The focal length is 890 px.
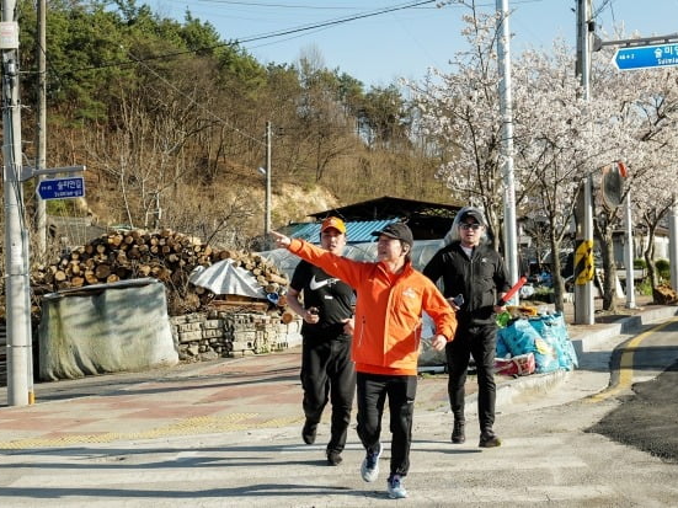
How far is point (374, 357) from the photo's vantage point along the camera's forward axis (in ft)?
19.4

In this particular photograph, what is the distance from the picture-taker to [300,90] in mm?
68772

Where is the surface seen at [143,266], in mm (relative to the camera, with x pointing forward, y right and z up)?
(19134, -4199, -264)

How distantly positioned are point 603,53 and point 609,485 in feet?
82.3

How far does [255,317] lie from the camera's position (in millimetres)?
18348

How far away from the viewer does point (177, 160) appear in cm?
3284

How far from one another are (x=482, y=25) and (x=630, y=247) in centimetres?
1658

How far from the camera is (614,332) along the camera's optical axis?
19.3 m

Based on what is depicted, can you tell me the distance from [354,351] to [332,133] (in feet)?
217

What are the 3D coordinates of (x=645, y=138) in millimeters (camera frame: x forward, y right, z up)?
(27053, 9206, 3476)

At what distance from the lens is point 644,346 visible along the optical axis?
53.9ft

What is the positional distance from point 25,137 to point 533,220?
2645 centimetres

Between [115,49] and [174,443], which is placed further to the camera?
[115,49]

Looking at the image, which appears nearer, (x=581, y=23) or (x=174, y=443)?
(x=174, y=443)

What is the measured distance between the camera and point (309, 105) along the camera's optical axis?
2760 inches

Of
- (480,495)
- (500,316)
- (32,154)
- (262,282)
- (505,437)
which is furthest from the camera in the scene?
(32,154)

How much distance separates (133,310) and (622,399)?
9439 millimetres

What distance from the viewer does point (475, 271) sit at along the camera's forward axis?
25.2ft

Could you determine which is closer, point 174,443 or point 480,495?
point 480,495

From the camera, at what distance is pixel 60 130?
145 feet

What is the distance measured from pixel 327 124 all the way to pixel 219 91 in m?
17.5

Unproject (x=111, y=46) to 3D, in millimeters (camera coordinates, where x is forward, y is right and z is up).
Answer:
(45868, -11719, 10706)

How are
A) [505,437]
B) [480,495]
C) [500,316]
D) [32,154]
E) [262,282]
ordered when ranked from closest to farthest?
1. [480,495]
2. [505,437]
3. [500,316]
4. [262,282]
5. [32,154]
